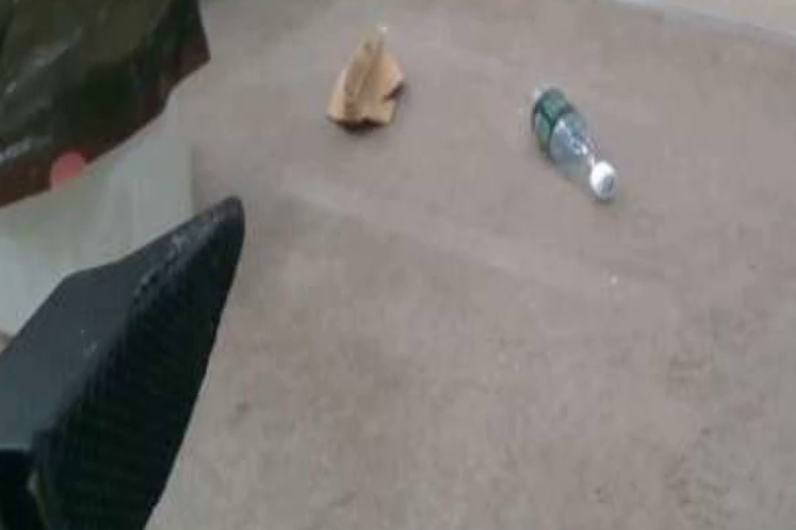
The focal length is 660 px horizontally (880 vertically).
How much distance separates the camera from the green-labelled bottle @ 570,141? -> The depth is 84 centimeters.
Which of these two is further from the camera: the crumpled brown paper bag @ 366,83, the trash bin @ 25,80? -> That's the crumpled brown paper bag.
